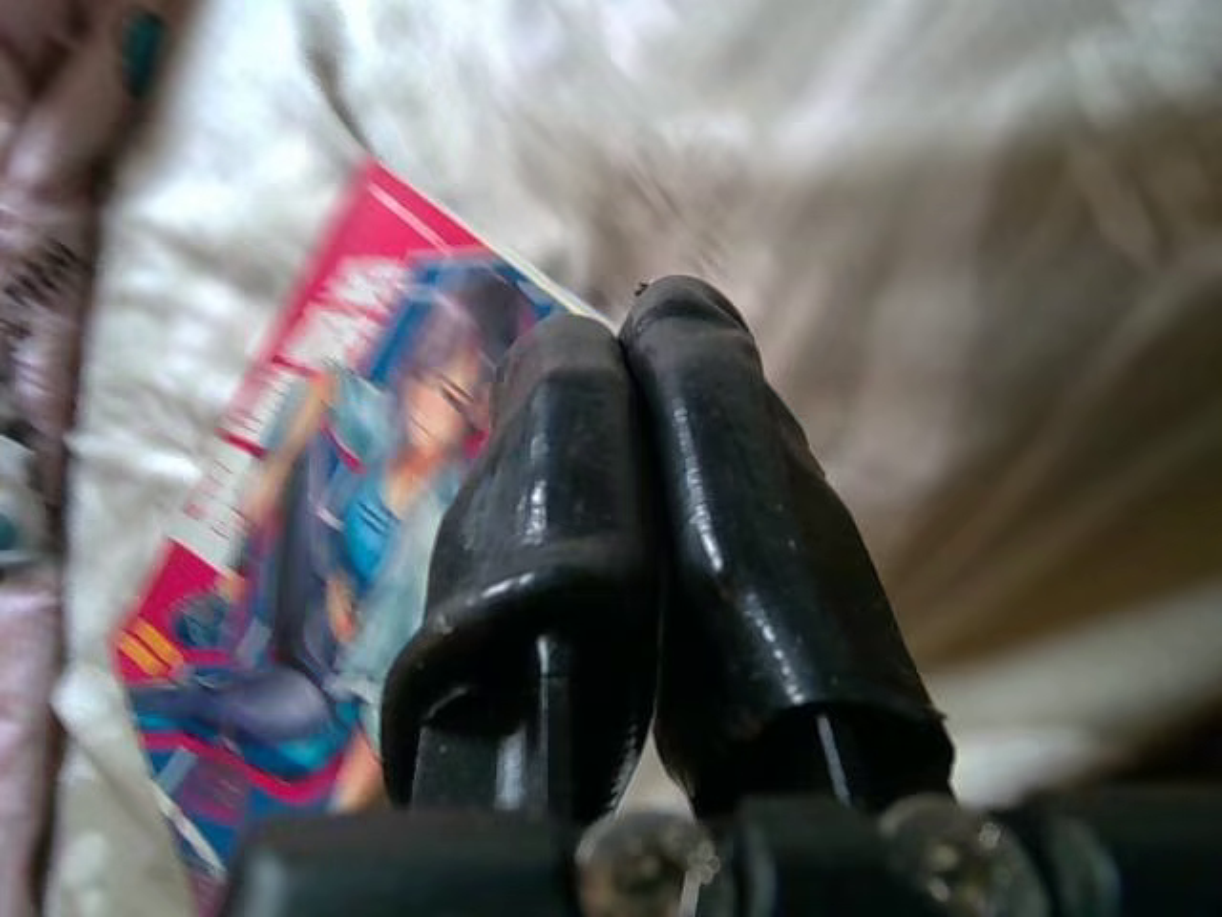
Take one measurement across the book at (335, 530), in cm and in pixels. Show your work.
Actual size ≈ 19.7 cm
Edge pixels: (177, 845), (483, 239)
Apparent size = sqrt((483 - 177)^2 + (845 - 239)^2) = 679 px
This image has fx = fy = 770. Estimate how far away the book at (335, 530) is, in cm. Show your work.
Distance from the camera = focal length * actual size / apparent size = 770 * 19.7 / 679 = 22.3 cm
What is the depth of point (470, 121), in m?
0.263
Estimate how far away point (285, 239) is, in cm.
31.8
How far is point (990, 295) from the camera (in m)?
0.152
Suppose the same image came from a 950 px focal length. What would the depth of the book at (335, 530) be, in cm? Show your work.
Distance from the camera = focal length * actual size / apparent size = 950 * 19.7 / 679 = 27.6 cm
